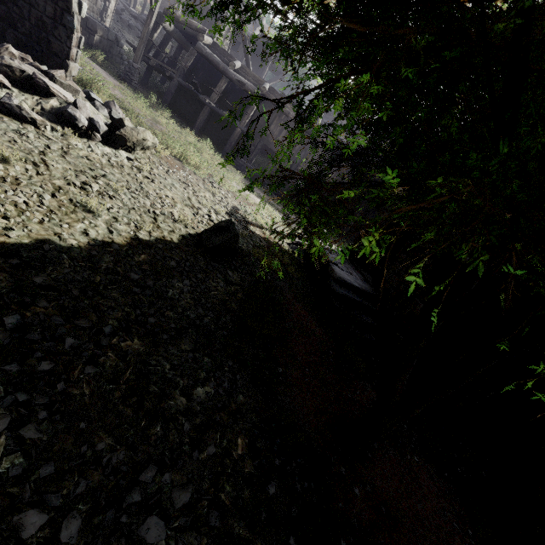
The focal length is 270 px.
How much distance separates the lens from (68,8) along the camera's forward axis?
315 inches

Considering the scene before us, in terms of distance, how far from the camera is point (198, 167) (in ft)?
41.5

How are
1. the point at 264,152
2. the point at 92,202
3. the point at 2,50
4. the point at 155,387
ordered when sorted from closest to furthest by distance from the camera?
the point at 155,387, the point at 92,202, the point at 2,50, the point at 264,152

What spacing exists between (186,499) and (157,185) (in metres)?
7.88

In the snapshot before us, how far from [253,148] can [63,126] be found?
1574 centimetres

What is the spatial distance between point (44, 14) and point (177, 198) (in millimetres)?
6474

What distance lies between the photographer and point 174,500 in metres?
3.01

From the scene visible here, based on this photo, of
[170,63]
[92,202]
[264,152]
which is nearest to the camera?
[92,202]

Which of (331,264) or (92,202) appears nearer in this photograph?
(92,202)

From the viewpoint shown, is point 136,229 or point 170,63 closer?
point 136,229

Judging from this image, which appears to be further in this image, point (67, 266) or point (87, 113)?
point (87, 113)

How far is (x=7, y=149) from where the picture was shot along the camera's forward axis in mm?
5383

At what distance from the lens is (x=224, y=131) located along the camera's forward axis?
20469mm

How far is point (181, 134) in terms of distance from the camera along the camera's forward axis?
15219mm

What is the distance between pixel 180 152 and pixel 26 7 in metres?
5.63

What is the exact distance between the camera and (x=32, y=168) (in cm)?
546

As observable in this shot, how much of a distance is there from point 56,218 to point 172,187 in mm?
4464

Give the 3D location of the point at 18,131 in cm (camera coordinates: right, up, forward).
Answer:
(-552, 306, 592)

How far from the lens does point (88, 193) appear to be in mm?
5973

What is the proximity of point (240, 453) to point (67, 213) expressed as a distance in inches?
205

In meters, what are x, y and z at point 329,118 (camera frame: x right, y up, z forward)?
(7.70, 20.89, 37.03)

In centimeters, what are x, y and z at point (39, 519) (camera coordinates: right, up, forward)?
(-201, -213, 235)

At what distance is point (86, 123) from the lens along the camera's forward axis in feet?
23.8
